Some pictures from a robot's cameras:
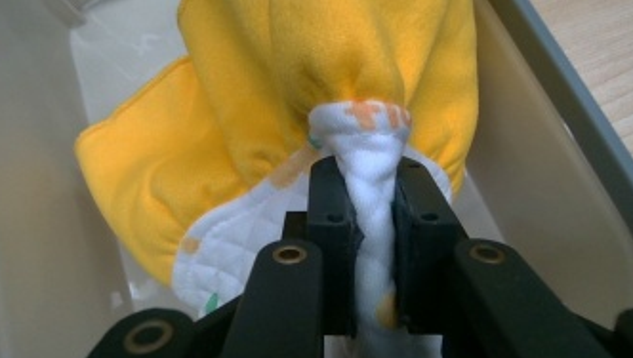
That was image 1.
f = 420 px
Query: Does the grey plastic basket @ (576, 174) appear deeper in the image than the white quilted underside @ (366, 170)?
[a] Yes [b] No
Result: a
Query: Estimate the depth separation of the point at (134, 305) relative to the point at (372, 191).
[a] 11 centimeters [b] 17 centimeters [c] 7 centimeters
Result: a
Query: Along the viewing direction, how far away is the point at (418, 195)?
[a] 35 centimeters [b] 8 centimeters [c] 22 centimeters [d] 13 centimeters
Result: b
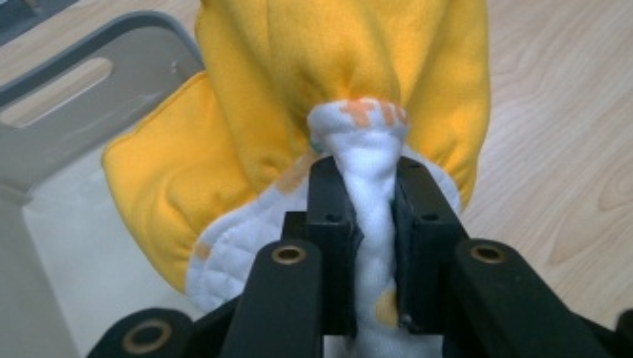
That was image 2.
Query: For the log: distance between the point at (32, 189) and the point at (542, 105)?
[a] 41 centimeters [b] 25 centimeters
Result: a
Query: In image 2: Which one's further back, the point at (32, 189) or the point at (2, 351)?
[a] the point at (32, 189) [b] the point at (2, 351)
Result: a
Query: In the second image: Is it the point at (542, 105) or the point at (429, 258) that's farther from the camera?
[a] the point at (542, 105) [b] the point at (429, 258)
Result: a
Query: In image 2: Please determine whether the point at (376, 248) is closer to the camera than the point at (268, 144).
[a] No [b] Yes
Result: b
